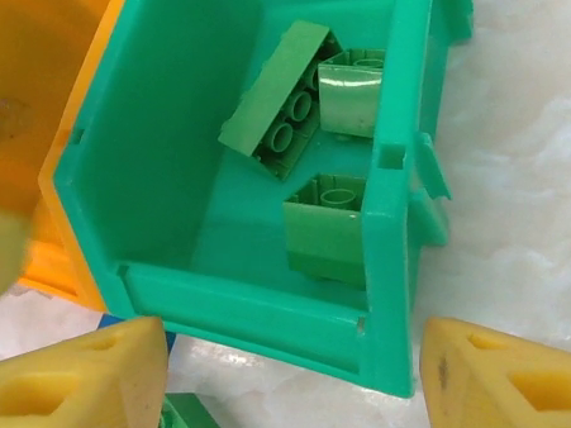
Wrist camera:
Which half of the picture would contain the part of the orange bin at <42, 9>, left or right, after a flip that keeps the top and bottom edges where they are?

Right.

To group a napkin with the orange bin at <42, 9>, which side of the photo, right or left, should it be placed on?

Left.

